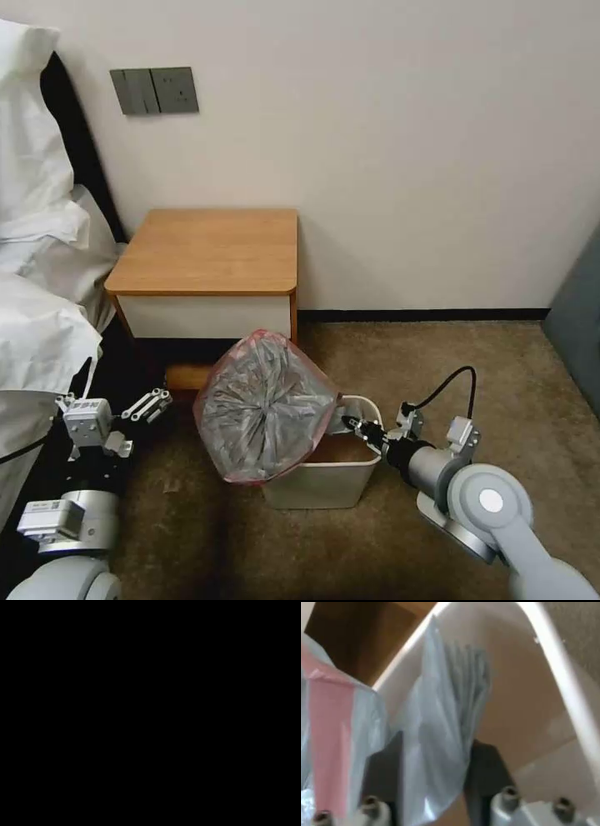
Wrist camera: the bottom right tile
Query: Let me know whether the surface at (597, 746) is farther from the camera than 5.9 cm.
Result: yes
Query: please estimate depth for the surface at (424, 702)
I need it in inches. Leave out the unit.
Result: 4.7
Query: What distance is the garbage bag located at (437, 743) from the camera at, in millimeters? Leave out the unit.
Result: 117
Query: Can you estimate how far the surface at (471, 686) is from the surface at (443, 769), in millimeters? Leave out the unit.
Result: 32
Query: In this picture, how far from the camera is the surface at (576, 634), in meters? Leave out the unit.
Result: 0.379
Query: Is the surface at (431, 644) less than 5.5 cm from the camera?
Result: no
